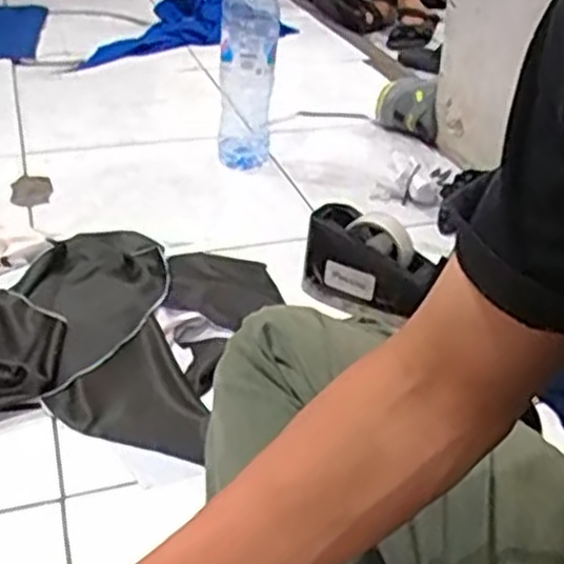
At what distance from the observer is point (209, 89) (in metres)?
1.618

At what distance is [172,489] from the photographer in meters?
0.727

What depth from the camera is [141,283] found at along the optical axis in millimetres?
898

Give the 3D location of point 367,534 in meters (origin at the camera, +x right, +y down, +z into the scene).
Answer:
(0.047, 0.138, 0.453)

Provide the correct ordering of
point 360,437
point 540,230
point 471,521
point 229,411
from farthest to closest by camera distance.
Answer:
1. point 229,411
2. point 471,521
3. point 360,437
4. point 540,230

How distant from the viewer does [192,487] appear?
72.6 cm

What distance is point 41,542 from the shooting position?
684mm

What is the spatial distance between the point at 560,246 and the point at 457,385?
0.368ft

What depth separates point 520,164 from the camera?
36.9 cm

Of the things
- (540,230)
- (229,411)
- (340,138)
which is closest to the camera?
(540,230)

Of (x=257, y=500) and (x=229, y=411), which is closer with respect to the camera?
(x=257, y=500)

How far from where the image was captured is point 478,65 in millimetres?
1231

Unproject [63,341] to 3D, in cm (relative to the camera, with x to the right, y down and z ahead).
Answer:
(-21.7, 5.9, 81.8)

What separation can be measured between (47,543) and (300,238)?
1.801 feet

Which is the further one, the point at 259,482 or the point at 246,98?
the point at 246,98

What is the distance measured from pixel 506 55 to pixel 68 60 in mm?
1002

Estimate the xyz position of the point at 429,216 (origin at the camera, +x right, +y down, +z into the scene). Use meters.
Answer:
(0.211, -0.094, 1.177)

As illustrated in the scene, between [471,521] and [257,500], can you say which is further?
[471,521]

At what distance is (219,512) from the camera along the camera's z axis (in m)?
0.463

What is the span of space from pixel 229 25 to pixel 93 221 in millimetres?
358

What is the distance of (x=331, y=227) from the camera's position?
0.963 meters

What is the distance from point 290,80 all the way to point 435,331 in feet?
5.188

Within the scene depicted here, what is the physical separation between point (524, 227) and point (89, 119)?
3.984 ft
